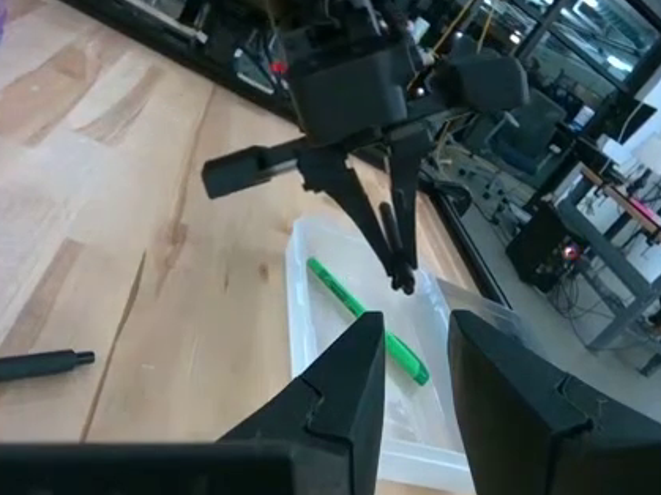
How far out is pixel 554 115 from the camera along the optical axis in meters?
3.700

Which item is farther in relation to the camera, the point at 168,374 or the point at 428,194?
the point at 428,194

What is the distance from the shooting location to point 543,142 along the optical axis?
3805 mm

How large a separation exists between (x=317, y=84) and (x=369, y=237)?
0.102 meters

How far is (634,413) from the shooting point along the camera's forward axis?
6.2 centimetres

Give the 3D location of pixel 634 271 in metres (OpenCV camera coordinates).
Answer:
(1.822, 0.146, 2.918)

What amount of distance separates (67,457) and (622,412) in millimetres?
62

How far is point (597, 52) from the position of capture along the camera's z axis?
4012mm

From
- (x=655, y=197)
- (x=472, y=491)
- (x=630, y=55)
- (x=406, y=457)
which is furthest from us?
(x=630, y=55)

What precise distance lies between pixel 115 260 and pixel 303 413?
0.285 meters

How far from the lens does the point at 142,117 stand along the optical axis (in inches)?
19.34

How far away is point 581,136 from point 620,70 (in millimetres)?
1074

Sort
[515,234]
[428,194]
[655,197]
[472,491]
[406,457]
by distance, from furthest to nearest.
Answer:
[515,234], [655,197], [428,194], [472,491], [406,457]

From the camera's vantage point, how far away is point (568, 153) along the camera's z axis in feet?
11.525

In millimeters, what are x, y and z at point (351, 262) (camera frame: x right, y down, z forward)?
(18, 12, 424)

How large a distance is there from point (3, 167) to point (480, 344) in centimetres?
34.3

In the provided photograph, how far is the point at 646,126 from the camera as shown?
360.6 cm

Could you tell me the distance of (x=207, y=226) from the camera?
0.402 m

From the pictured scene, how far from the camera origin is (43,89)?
1.433 ft

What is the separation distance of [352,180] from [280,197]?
23.2 centimetres

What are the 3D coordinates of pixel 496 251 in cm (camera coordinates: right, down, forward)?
(115.1, 2.7, 349.0)

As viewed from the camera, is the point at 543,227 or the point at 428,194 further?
the point at 543,227

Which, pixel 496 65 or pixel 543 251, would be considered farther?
pixel 543 251
